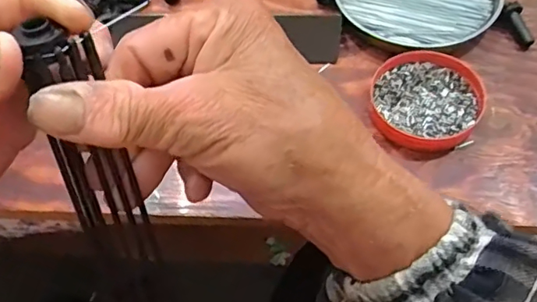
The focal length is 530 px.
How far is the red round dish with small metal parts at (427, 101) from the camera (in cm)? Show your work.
Edges: (369, 101), (486, 101)
Actual size ≈ 8.7 cm
Apparent size = 486 − 369 = 117 px
Depth = focal length × actual size / apparent size = 530 × 8.7 / 117 = 39.4 cm
